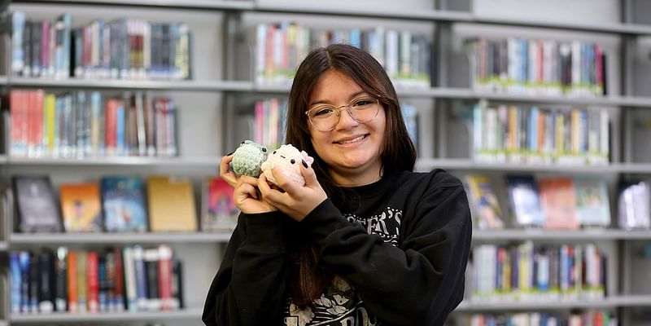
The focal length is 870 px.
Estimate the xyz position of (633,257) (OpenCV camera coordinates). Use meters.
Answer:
(1.55, 0.47, 4.41)

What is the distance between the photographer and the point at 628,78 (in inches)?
173

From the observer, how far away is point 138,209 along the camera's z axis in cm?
365

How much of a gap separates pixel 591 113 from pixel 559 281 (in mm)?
797

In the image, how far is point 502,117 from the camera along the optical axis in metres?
3.93

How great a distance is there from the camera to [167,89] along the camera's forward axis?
3611mm

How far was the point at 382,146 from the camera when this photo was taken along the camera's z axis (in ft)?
4.23

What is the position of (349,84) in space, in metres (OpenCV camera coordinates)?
(0.03, -0.11, 1.25)

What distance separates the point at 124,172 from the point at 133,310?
0.60 m

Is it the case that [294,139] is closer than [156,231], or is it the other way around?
[294,139]

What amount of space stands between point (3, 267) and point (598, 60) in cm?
280

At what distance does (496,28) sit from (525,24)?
23 centimetres

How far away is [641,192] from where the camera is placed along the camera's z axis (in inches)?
167

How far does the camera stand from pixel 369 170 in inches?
51.3

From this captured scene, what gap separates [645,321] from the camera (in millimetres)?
4250

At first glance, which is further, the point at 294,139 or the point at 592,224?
the point at 592,224

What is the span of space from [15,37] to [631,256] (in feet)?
10.1

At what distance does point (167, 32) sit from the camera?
141 inches

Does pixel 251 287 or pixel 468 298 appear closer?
pixel 251 287

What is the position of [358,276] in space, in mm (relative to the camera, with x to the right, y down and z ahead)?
(43, 147, 1130)

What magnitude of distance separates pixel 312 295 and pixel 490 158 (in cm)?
284

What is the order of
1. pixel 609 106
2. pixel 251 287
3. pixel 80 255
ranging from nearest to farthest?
pixel 251 287
pixel 80 255
pixel 609 106

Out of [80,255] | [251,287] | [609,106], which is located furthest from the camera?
[609,106]
